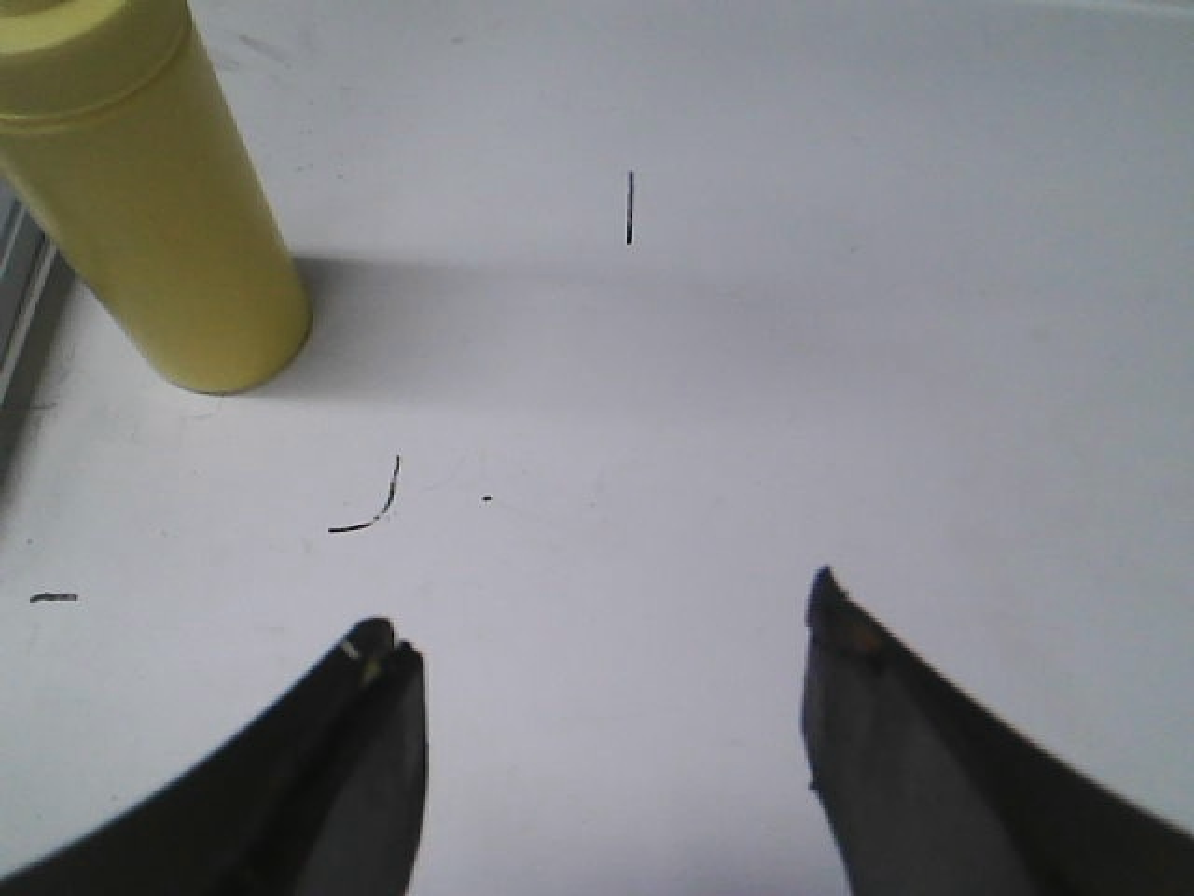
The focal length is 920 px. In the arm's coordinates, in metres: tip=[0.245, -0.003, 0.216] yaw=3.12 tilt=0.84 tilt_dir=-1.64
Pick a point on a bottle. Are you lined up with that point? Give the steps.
Bottle: at (157, 196)
Spot straight below the gripper: (590, 817)
Gap right in the image ~ -0.117 m
Gap up in the image ~ 0.149 m
Image right, in the arm's axes = (cos(yaw), sin(yaw)) = (cos(3.12), sin(3.12)) = (-1.000, 0.022)
Image up, in the arm's axes = (-sin(yaw), cos(yaw)) = (-0.022, -1.000)
Move = gap right * image right + gap up * image up = -0.117 * (-1.000, 0.022) + 0.149 * (-0.022, -1.000) = (0.114, -0.152) m
New position = tip + move = (0.245, -0.003) + (0.114, -0.152) = (0.359, -0.155) m
Length of the move = sqrt(0.114**2 + (-0.152)**2) = 0.190 m
Lined up (within 0.02 m)? 0.190 >= 0.02, so no
